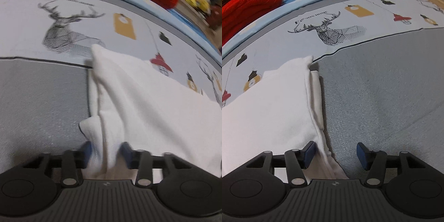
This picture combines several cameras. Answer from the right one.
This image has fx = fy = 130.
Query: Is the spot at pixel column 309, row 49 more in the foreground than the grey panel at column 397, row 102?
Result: No.
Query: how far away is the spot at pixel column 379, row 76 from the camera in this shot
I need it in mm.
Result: About 210 mm.
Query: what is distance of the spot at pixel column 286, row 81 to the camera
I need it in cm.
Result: The camera is 20.4 cm from the spot at pixel column 286, row 81.
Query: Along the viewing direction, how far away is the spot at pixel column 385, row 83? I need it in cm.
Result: I'd say 20.2 cm.
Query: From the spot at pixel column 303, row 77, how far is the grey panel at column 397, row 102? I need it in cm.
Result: The distance is about 15.5 cm.
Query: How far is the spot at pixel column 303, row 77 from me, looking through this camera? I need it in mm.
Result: It's about 195 mm away.
